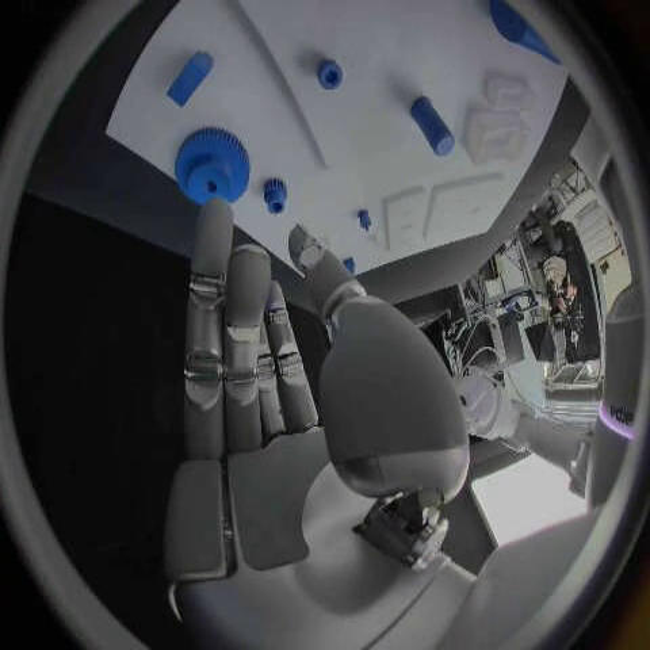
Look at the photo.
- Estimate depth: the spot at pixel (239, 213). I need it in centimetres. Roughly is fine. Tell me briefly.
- Depth: 17 centimeters.
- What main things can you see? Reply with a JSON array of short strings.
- ["grey robotic hand", "large blue gear", "small blue gear", "blue cylinder", "blue rectangular block", "blue ring-shaped part", "white work surface"]
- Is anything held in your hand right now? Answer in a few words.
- No, nothing is held.
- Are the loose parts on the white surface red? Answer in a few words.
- No, they are blue.
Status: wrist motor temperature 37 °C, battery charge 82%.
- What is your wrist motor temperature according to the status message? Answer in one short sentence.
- My wrist motor temperature is 37 °C.
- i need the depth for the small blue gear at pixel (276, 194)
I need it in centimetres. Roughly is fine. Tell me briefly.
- About 14 centimeters from the camera.
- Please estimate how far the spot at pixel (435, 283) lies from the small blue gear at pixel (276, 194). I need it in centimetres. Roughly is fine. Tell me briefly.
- It's about 58 centimeters.
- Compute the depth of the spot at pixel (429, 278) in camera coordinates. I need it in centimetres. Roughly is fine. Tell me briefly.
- The spot at pixel (429, 278) sits about 47 centimeters away.
